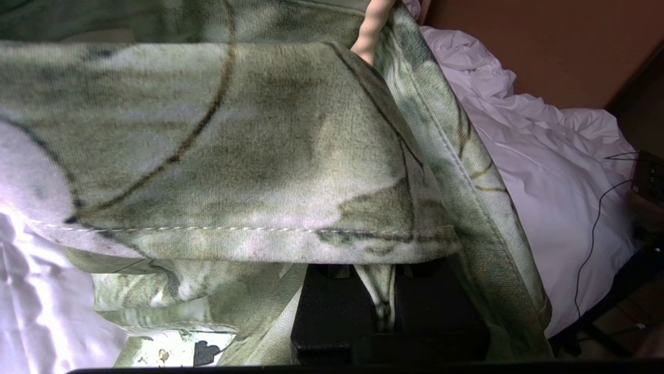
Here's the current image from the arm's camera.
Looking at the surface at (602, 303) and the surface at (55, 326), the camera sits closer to the surface at (55, 326).
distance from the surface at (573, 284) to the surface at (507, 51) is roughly 114.0 cm
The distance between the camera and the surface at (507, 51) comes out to 153.1 cm.
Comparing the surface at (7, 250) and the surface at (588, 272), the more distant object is the surface at (588, 272).
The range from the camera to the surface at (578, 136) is 118.5 cm.
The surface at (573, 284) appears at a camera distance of 84.9 cm.
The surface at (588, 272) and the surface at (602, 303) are 17.0 cm apart.
